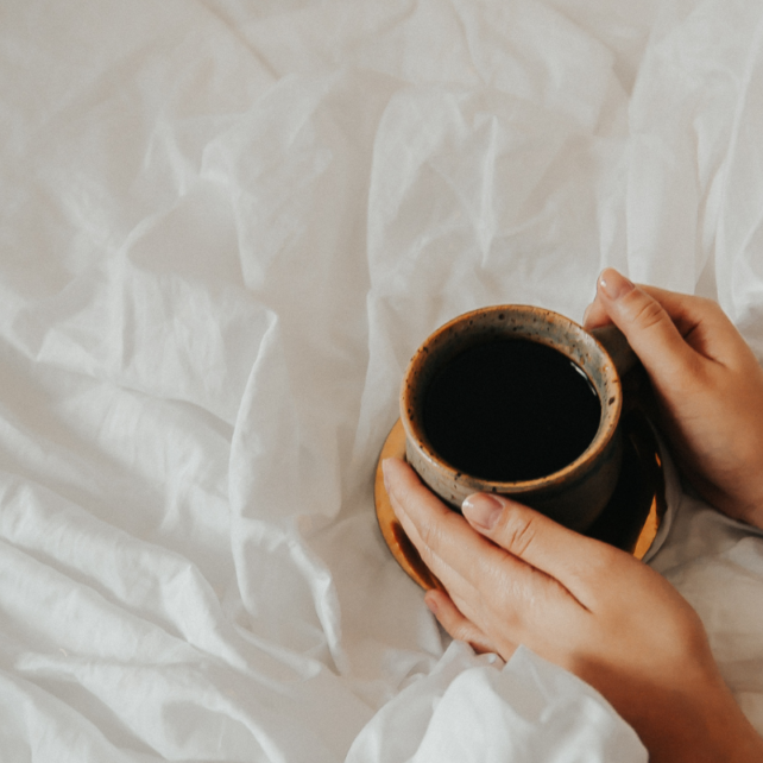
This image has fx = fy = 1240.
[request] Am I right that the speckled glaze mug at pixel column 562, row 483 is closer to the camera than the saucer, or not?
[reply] Yep.
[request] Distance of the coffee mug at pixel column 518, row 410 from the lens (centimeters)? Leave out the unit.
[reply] 50.3
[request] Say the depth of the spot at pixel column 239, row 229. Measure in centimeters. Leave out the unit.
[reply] 56.6
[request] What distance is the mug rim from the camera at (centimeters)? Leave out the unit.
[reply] 50.4
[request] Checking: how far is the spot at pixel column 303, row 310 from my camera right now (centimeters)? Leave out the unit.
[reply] 56.9
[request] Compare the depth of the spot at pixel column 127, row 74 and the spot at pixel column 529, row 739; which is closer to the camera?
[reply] spot at pixel column 529, row 739
